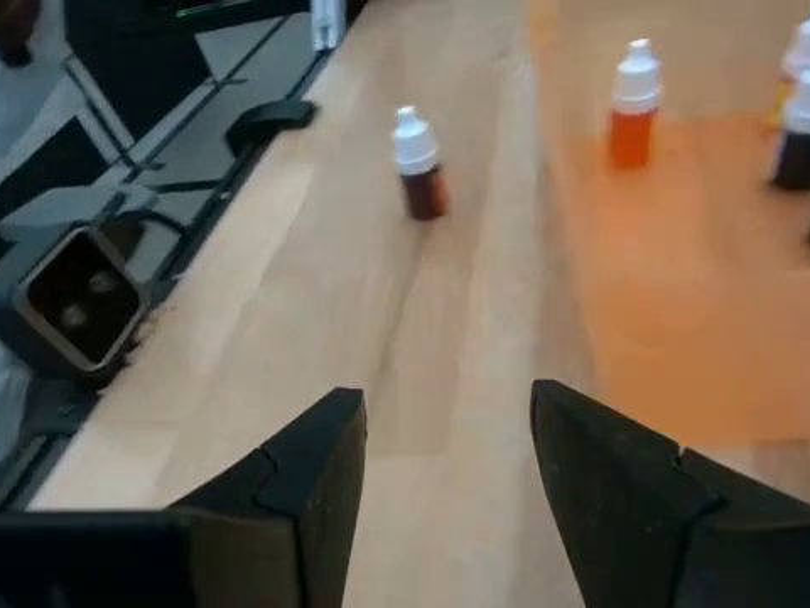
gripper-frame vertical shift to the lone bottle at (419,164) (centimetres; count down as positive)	-3
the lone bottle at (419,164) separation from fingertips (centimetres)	14
